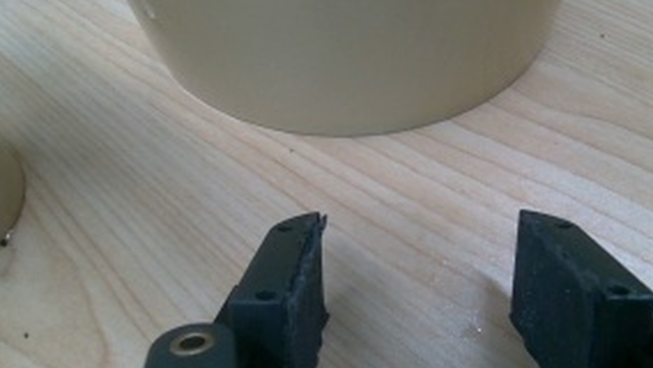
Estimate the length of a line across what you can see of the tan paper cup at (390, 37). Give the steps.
Physical span: about 10.7 cm
Opposite edges: (150, 37), (543, 37)
Span in the image = 543 - 150 = 393 px
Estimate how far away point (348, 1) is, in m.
0.10
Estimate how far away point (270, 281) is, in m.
0.07
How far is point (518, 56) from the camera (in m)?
0.14
